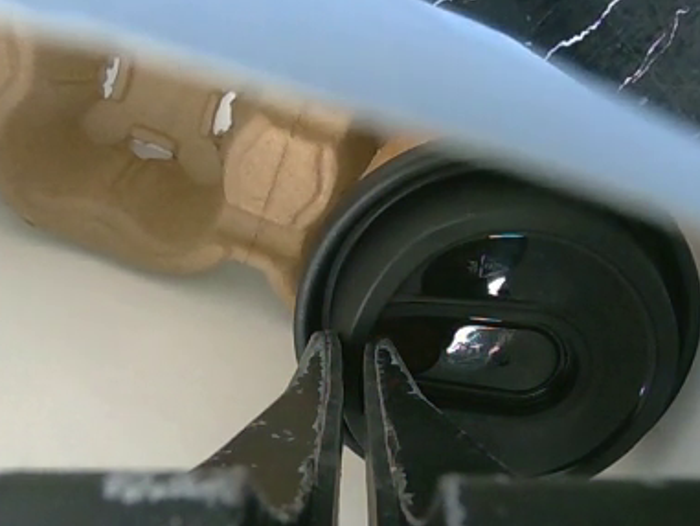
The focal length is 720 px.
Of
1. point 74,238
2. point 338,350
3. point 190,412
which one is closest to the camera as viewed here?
point 338,350

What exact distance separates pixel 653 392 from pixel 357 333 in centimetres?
6.3

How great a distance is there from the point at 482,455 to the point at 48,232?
0.690ft

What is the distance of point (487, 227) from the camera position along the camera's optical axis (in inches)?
5.46

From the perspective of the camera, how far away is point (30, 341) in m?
0.21

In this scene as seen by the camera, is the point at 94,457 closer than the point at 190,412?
Yes

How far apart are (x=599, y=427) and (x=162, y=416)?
0.12 m

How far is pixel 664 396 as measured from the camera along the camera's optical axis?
0.486 feet

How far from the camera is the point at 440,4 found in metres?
0.26

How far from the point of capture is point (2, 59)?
9.01 inches

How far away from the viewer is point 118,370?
209 mm

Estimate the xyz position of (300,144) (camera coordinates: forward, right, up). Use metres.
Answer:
(0.232, -0.016, 0.038)

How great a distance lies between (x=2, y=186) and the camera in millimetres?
244

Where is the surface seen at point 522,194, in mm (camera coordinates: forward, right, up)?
(139, 34, 13)

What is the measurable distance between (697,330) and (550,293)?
34 mm

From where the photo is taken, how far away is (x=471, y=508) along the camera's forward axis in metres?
0.03

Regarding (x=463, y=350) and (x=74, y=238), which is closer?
(x=463, y=350)

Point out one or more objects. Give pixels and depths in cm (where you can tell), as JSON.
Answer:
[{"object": "brown cup tray", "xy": [135, 146], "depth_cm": 27.0}, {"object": "light blue paper bag", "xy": [318, 8]}, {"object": "coffee", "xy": [502, 357], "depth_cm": 15.0}]
